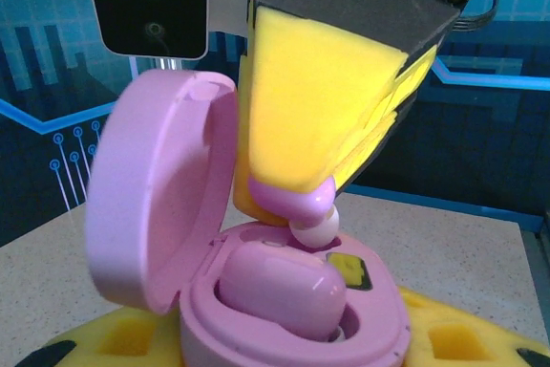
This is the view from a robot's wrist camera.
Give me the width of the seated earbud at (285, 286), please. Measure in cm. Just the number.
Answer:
1.3
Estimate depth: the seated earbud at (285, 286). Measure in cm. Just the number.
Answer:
6.1
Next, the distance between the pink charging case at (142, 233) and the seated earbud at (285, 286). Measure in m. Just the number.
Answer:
0.024
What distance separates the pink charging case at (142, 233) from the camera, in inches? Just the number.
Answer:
2.1
